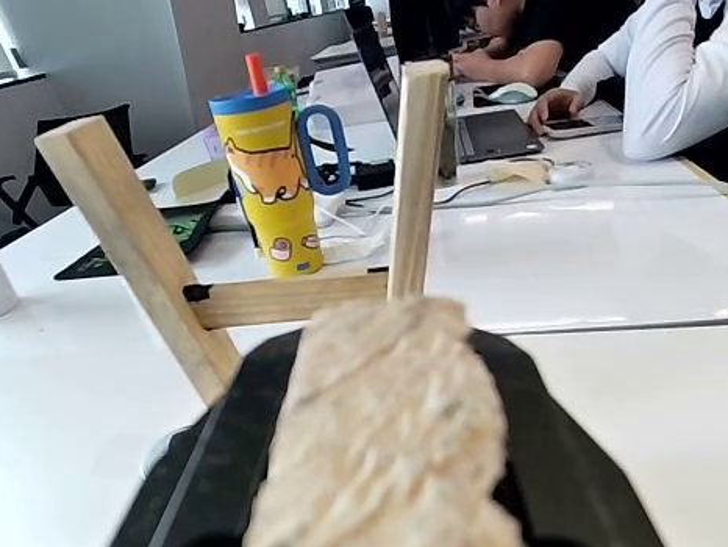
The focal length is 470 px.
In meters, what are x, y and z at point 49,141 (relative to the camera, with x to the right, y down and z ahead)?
(-0.138, -0.057, 0.218)

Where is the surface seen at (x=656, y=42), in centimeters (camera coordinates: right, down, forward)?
(39.7, -31.0, 67.1)

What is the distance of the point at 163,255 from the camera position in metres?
0.253

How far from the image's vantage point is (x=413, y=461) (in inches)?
2.40

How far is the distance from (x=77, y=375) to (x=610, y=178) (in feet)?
2.310

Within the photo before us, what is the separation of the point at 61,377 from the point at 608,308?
1.729ft

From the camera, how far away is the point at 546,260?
516 mm

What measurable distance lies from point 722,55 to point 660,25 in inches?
3.53

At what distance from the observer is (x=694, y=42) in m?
0.708

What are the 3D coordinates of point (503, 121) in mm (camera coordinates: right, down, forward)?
(293, -315, 1027)

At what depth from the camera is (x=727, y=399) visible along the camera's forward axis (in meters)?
0.308

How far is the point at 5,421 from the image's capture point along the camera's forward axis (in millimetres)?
424

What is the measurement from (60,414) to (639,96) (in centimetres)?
79.7

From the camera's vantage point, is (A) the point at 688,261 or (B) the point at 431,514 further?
(A) the point at 688,261

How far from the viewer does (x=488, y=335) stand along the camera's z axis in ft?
0.259

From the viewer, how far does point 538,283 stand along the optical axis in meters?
0.477

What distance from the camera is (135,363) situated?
0.474m

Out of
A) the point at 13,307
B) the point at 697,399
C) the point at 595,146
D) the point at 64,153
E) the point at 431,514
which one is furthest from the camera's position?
the point at 595,146

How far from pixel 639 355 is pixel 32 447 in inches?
19.46

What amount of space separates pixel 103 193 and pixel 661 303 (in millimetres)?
428

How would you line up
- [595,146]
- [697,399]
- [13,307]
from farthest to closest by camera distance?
[595,146]
[13,307]
[697,399]

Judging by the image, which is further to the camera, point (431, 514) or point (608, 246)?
point (608, 246)

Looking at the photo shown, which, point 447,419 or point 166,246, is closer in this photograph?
point 447,419
